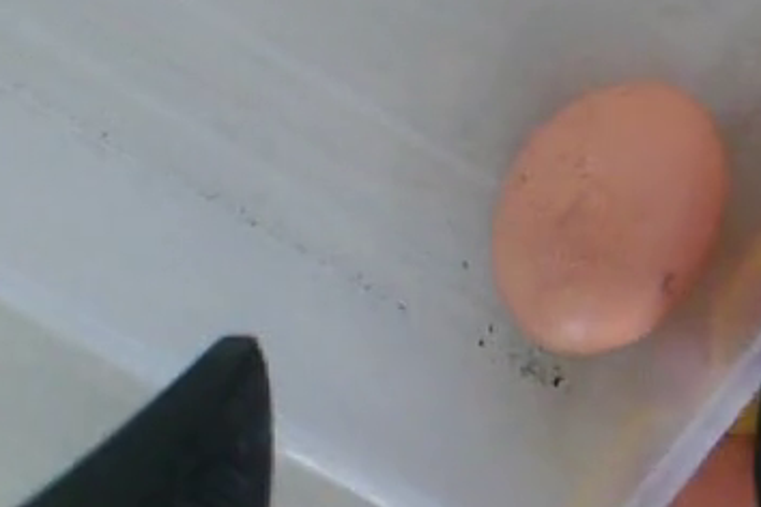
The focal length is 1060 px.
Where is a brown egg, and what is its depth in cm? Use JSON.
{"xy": [615, 192], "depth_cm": 18.7}
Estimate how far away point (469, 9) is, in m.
0.229
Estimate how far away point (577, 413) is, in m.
0.249
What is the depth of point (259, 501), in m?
0.113
